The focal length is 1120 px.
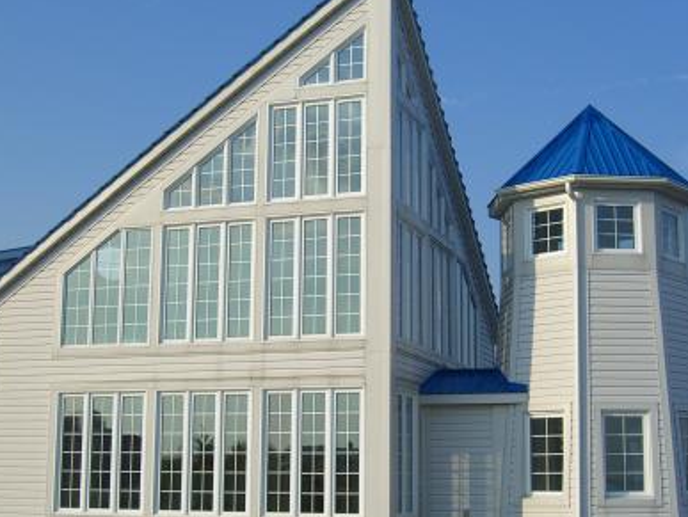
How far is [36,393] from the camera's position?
78.4 ft

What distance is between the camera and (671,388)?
21.4m

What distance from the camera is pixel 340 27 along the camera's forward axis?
2257 cm

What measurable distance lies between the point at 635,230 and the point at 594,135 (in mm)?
2498

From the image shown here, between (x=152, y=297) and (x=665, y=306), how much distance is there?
1040cm

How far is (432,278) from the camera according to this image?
2466 cm

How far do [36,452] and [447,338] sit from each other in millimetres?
9304

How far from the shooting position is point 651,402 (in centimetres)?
2118

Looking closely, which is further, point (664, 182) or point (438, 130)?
point (438, 130)

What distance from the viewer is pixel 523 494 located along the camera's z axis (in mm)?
21505

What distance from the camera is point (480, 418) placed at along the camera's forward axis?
22196 millimetres

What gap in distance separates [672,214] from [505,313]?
157 inches

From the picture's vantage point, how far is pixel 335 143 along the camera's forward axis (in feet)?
73.2

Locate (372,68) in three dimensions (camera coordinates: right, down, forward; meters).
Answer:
(0.57, -3.77, 22.25)

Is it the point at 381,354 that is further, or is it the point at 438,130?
the point at 438,130

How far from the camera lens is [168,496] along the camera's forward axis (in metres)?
22.3

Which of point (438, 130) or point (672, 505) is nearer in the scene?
point (672, 505)

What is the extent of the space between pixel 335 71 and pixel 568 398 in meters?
7.96

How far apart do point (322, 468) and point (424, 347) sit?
3.69m

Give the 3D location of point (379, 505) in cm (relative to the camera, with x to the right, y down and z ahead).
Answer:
(65, 450, 2030)

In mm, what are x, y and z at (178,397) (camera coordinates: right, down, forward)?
(-3328, 2795, 22620)
